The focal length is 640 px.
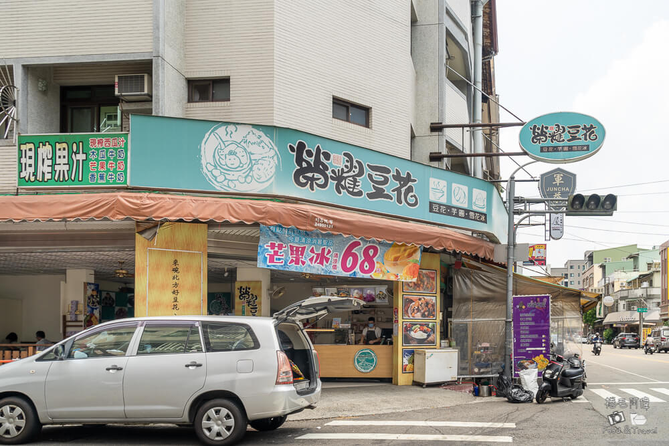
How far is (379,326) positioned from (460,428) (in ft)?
25.9

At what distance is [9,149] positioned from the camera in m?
14.3

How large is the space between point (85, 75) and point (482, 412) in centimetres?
1208

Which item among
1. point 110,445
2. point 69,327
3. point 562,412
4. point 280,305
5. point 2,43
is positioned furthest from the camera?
point 280,305

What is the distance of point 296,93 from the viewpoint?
15453mm

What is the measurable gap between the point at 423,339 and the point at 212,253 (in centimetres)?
605

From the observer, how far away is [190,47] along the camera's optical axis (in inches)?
613

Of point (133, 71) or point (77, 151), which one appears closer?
point (77, 151)

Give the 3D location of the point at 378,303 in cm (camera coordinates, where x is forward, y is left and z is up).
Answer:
(1817, -126, -227)

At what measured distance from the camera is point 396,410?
494 inches

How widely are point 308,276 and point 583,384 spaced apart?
291 inches

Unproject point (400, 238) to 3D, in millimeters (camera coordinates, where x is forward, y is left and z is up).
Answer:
(14781, -1512, -353)

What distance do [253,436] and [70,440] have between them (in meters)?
2.63

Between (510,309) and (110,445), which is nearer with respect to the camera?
(110,445)

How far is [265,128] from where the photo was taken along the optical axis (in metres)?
13.5

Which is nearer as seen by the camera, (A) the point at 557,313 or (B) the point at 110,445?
(B) the point at 110,445

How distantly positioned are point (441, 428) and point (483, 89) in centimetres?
2894

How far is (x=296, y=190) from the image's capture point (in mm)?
13680

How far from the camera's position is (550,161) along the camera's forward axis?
16859 millimetres

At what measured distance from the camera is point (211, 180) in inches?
515

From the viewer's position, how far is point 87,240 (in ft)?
45.3

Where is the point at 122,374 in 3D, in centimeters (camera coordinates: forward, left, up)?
(883, 291, -207)

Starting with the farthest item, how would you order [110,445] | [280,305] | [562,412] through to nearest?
[280,305]
[562,412]
[110,445]
